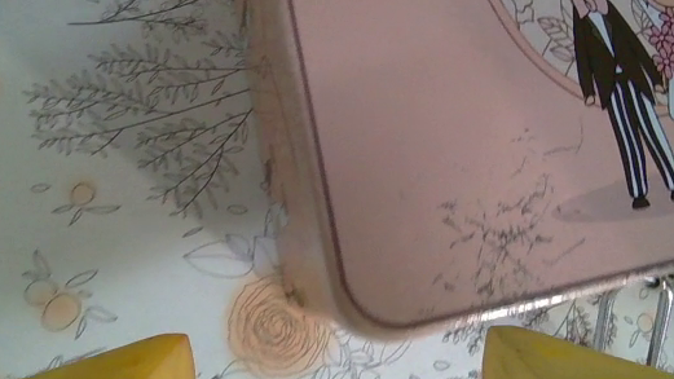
How far forward of the tool tip is the pink tin @ <496, 73>, along the tool axis? Reply in plain English. Around 71 millimeters forward.
Please report the up or down distance, in the wrist camera image, between the gripper's pointing line and the pink tin @ <496, 73>. Reply in plain English. The pink tin @ <496, 73> is 35 millimeters up.
Side of the pink tin @ <496, 73> with respect to the end effector: left or right? Reply in plain English. Right, I think.
